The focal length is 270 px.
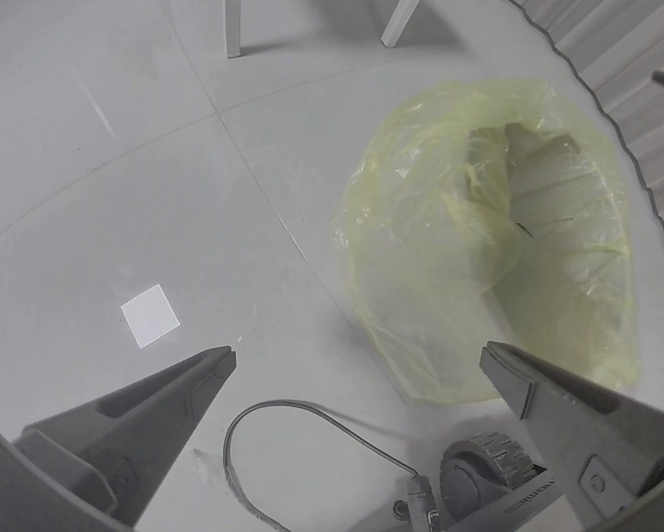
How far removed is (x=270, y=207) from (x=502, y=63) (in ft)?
2.713

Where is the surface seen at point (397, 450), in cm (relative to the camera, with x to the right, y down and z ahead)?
(8.4, 25.6, 33.7)

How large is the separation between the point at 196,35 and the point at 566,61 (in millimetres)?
1579

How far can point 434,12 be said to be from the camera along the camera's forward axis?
54.1cm

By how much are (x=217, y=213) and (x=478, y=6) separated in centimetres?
119.1

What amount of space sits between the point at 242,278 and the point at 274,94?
28.6 cm

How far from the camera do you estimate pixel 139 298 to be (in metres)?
0.289

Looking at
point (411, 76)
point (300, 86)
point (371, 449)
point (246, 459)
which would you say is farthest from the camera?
point (411, 76)

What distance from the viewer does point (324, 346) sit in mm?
338

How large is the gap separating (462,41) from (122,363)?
996 mm

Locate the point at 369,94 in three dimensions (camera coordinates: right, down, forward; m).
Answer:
(0.065, -0.303, 0.418)

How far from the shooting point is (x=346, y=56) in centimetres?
42.1

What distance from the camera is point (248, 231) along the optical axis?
0.334 m

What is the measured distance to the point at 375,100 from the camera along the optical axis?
41.8 centimetres

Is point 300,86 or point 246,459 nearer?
point 246,459

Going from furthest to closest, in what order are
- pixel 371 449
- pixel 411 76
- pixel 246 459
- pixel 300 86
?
1. pixel 411 76
2. pixel 300 86
3. pixel 371 449
4. pixel 246 459

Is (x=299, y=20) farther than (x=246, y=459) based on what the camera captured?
Yes

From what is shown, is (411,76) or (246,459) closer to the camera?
(246,459)

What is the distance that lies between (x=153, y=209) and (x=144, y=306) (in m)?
0.120

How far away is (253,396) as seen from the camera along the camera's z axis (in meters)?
0.307

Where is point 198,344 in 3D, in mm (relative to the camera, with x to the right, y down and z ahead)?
(-155, 95, 302)

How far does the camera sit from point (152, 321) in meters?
0.290

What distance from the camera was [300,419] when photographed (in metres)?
0.316
